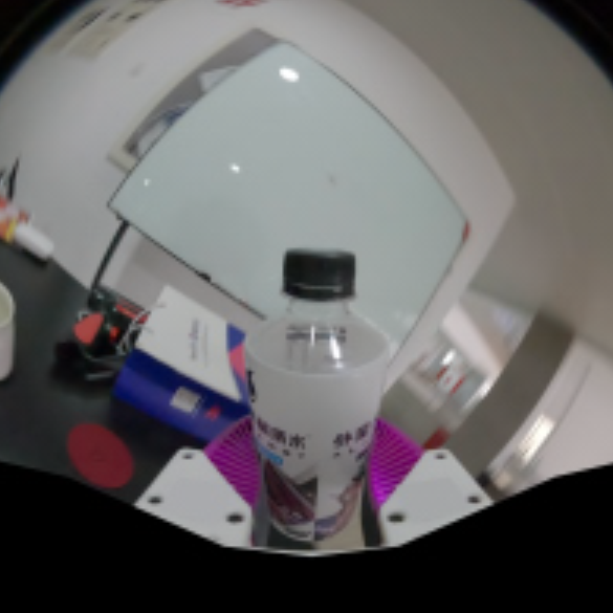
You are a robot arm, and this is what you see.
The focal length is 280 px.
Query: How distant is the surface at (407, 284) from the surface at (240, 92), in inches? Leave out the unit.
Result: 38.5
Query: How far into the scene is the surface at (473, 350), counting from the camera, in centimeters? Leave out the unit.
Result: 399.1
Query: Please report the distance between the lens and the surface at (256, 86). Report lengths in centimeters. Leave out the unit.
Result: 69.5
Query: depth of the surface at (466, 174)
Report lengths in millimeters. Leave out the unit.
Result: 1406
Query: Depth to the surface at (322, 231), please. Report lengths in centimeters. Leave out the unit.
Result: 90.6
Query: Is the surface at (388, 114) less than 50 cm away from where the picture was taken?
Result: No
